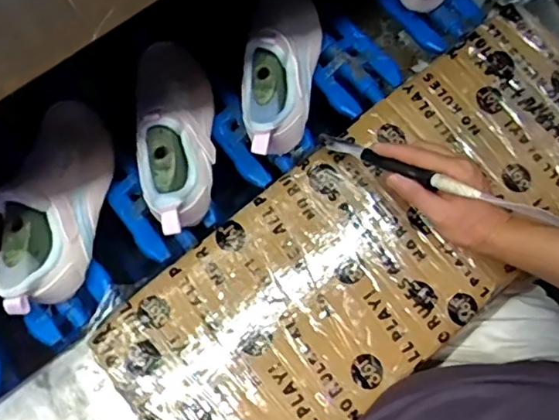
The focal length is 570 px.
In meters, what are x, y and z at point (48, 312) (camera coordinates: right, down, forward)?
(-0.244, 0.109, 0.638)

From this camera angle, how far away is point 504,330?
0.61 meters

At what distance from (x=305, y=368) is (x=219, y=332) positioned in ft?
0.30

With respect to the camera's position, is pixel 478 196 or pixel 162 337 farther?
pixel 162 337

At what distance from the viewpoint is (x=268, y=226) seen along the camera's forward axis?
60.4cm

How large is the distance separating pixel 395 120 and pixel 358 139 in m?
0.05

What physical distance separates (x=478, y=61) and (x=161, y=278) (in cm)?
42.8

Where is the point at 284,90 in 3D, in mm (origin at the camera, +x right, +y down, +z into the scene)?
(6, -127, 614)

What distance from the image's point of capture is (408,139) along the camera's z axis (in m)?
0.63

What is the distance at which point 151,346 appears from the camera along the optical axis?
1.889ft

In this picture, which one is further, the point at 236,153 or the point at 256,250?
the point at 236,153

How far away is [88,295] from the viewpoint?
2.110ft

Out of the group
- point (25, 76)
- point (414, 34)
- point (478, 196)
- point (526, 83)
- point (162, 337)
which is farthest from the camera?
point (414, 34)

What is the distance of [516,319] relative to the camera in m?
0.61

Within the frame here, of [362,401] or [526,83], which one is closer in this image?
[362,401]

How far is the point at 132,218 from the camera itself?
66.4 centimetres

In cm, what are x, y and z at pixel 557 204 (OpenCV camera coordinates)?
(30.4, -0.6, 60.2)

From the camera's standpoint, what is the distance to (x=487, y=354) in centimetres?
59.6

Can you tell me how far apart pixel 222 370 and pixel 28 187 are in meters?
0.26

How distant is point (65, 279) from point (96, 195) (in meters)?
0.10

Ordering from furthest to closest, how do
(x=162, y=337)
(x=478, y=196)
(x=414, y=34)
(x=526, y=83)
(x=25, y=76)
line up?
(x=414, y=34)
(x=526, y=83)
(x=162, y=337)
(x=478, y=196)
(x=25, y=76)

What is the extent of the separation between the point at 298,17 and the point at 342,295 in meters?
0.33

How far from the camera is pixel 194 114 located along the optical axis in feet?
2.09
